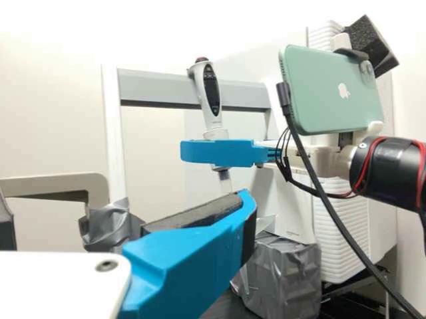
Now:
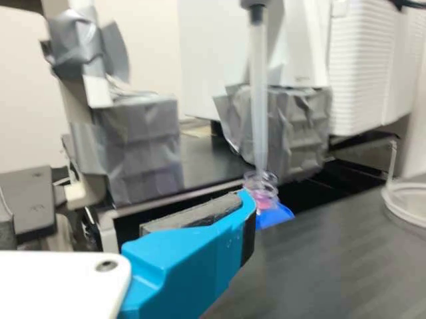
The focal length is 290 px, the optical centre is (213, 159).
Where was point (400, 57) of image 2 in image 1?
[375, 205]
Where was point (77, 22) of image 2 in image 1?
[113, 210]
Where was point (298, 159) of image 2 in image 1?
[295, 310]
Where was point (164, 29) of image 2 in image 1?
[172, 159]
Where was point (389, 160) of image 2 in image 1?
[383, 293]
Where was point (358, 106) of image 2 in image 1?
[344, 256]
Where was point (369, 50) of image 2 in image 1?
[347, 207]
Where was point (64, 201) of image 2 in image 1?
out of view
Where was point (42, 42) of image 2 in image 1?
[80, 218]
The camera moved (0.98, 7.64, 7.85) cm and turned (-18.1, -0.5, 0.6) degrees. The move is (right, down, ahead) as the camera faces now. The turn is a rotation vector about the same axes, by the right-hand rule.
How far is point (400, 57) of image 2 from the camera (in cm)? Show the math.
Match in image 1: (375, 205)
Lens distortion: small
With the camera's turn undone = (375, 205) rotated by (18.1, 0.5, -0.6) degrees = (379, 111)
Parallax in y = 111 - 57 = 54 px
Pixels from centre = 111 - 159 = -48 px
Depth = (focal length * move down - pixels from centre * move ahead) / parallax = (290 * 7.64 - (-48) * 7.85) / 54 = (2215.6 - (-376.8)) / 54 = 2592.4 / 54 = 48.0 cm
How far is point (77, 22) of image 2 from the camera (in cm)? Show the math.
Match in image 1: (113, 210)
Lens distortion: small
With the camera's turn undone = (113, 210) rotated by (18.1, 0.5, -0.6) degrees = (116, 119)
Parallax in y = 119 - 22 = 97 px
Pixels from centre = 119 - 159 = -40 px
Depth = (focal length * move down - pixels from centre * move ahead) / parallax = (290 * 7.64 - (-40) * 7.85) / 97 = (2215.6 - (-314)) / 97 = 2529.6 / 97 = 26.1 cm
